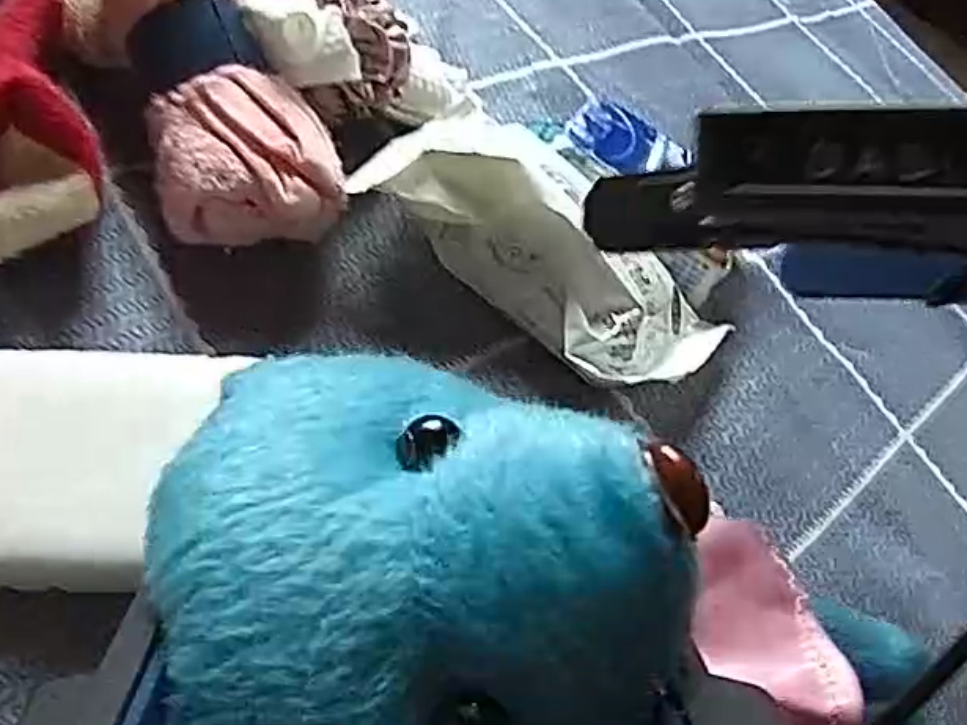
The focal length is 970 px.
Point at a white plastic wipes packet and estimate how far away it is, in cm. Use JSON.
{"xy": [496, 198], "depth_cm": 27.7}
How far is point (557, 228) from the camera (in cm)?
27.1
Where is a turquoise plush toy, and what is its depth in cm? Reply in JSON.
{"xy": [417, 588], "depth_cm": 9.1}
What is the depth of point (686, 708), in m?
0.09
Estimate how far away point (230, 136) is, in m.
0.26
